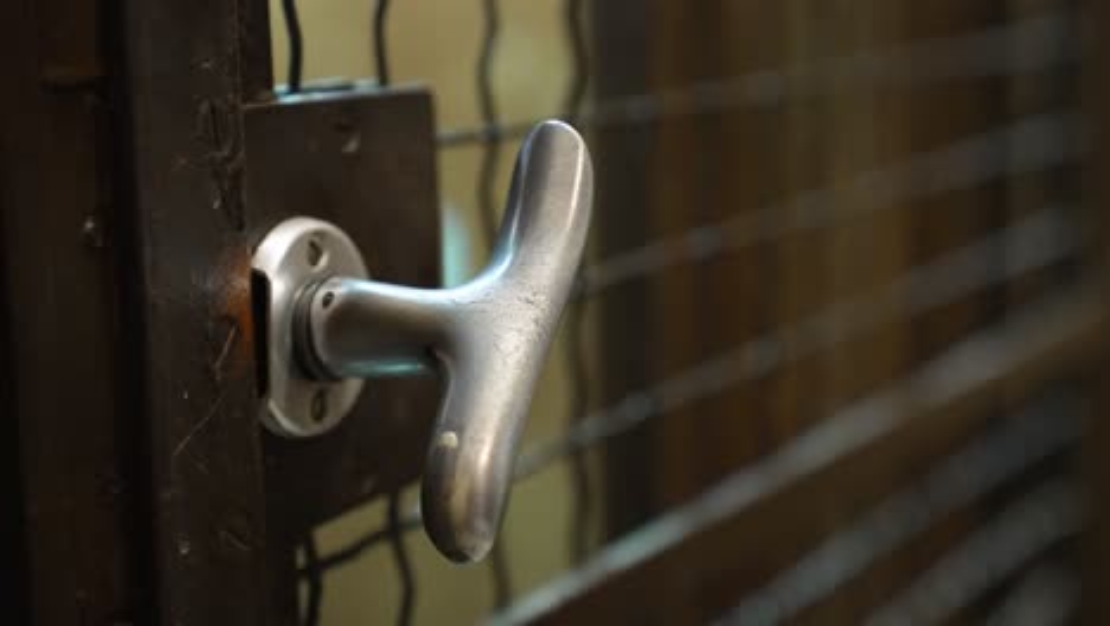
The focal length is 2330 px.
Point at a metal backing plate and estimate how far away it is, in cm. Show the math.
Location: (281, 295)
Edges: (300, 435), (302, 219)
Size in pixels = sqrt((302 - 300)^2 + (435 - 219)^2) = 216 px
Real size: about 5.3 cm
Depth = focal length * real size / size in pixels = 2330 * 5.3 / 216 = 57.2 cm
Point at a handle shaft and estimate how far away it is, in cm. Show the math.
Location: (473, 340)
Edges: (425, 525), (553, 122)
Size in pixels = sqrt((553 - 425)^2 + (525 - 122)^2) = 423 px
Real size: about 9.7 cm
Depth = focal length * real size / size in pixels = 2330 * 9.7 / 423 = 53.4 cm
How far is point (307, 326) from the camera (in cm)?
56.4
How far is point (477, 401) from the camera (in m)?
0.51
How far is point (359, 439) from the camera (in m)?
0.61
